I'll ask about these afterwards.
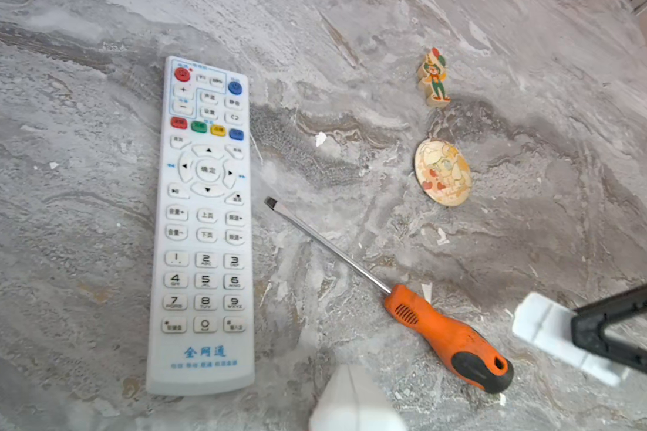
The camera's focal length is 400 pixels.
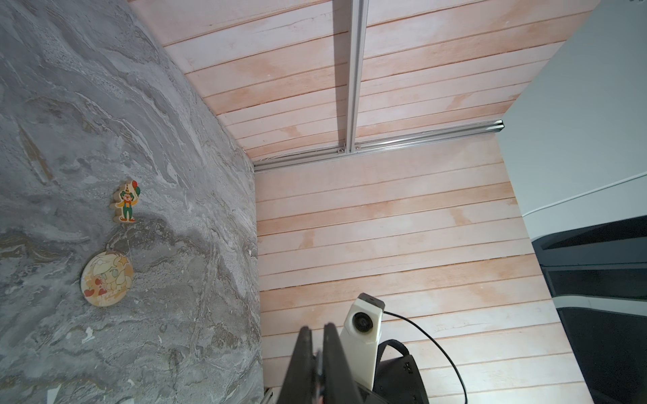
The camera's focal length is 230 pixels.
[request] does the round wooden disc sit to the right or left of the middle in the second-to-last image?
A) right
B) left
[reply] A)
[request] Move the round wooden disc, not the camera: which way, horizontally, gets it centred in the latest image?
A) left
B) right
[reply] B)
